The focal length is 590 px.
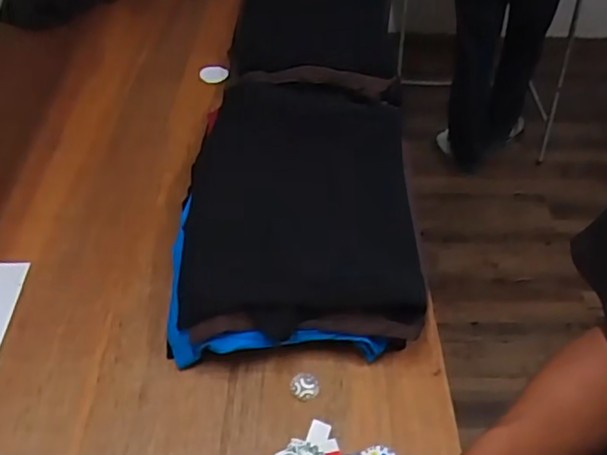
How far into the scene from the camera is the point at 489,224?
205.6 centimetres

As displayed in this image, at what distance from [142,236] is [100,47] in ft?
1.73

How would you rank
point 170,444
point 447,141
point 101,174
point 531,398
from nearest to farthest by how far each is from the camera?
point 531,398
point 170,444
point 101,174
point 447,141

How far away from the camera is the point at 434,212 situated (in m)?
2.06

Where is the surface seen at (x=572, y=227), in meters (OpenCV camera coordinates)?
(0.986, -0.001, 2.099)

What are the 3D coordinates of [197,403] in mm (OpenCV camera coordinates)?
(-137, 228, 769)

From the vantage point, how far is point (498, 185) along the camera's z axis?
2293mm

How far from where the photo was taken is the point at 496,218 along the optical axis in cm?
207.2

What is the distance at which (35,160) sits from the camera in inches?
40.84

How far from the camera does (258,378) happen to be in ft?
2.62

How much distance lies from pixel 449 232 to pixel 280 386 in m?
1.34

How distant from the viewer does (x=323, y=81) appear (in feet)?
3.84

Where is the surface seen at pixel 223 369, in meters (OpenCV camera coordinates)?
(-0.109, 0.194, 0.807)

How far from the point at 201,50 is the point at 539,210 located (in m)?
1.36

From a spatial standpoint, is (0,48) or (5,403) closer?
(5,403)

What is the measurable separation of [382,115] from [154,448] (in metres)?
0.76

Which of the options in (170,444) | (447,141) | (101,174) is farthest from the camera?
(447,141)

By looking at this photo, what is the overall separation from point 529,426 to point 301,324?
418mm

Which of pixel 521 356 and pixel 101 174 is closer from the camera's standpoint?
pixel 101 174

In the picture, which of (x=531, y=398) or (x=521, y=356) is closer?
(x=531, y=398)

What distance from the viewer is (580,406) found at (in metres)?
0.40

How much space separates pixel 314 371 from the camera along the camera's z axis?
808 millimetres

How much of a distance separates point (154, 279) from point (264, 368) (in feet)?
0.75
